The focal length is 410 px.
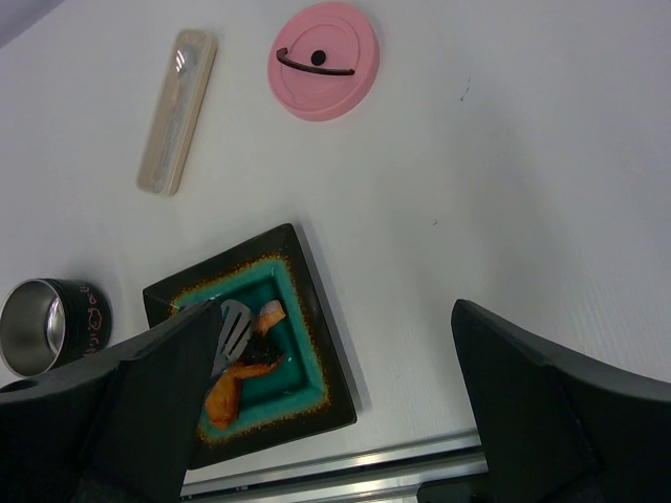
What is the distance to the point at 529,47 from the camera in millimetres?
370

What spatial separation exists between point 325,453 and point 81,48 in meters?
0.639

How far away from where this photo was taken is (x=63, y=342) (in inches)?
18.10

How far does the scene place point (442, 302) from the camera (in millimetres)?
378

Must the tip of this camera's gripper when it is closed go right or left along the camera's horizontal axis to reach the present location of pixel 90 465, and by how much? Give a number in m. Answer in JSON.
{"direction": "left", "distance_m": 0.043}

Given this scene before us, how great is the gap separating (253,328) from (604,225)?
33.4 centimetres

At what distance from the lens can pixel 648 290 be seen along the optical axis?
0.323 meters

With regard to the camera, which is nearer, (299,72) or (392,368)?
(392,368)

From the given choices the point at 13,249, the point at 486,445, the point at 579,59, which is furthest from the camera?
the point at 13,249

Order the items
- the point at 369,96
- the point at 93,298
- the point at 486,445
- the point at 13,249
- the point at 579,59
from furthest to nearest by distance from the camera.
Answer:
1. the point at 13,249
2. the point at 93,298
3. the point at 369,96
4. the point at 579,59
5. the point at 486,445

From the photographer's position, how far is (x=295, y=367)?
1.365 ft

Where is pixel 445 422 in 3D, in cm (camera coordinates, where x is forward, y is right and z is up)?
(36.9, 9.5, -15.1)

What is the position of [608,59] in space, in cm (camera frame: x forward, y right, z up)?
(34.6, 23.0, 16.8)

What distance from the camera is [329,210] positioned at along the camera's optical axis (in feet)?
1.400

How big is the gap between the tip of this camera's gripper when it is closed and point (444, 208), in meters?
0.264

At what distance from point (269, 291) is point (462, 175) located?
0.224 metres

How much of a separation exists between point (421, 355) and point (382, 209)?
0.477ft

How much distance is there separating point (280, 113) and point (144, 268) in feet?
0.835

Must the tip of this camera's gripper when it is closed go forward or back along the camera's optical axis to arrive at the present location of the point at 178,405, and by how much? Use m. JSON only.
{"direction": "back", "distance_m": 0.038}

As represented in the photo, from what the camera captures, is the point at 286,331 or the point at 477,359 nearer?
the point at 477,359

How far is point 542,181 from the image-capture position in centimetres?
35.7

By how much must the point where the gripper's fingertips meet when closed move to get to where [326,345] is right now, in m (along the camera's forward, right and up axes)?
(0.246, -0.011, -0.066)

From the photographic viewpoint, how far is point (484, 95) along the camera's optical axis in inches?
14.96

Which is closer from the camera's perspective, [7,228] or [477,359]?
[477,359]

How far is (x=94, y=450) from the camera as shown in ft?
0.240

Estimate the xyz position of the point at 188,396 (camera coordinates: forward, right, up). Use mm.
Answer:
(118, -44, -41)

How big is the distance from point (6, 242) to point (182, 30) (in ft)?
1.368
